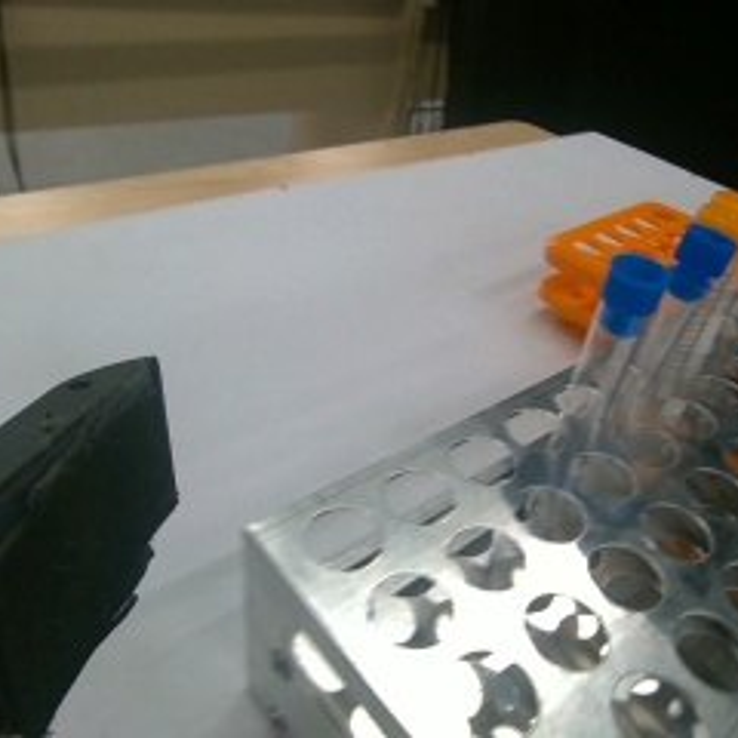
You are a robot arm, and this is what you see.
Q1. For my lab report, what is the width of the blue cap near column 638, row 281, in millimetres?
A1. I'd say 15 mm.

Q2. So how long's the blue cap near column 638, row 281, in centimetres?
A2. It's 2.2 cm long.

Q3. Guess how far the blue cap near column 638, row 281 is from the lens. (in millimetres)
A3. It's about 175 mm away.

